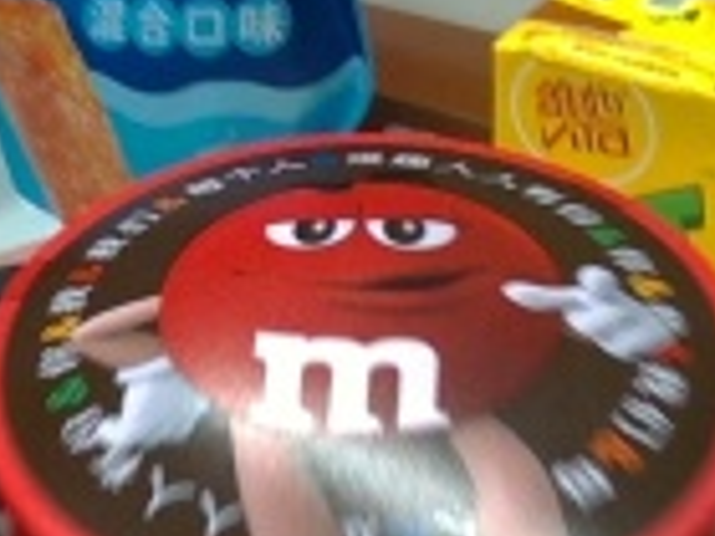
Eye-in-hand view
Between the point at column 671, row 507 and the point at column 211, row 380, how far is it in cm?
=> 2.9
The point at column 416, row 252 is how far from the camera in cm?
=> 9.7
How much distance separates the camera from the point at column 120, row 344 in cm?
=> 7.5
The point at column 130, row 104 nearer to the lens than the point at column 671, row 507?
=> nope
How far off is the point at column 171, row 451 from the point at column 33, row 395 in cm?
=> 1.1
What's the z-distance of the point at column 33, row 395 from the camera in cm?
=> 7.1
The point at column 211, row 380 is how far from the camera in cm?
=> 7.1
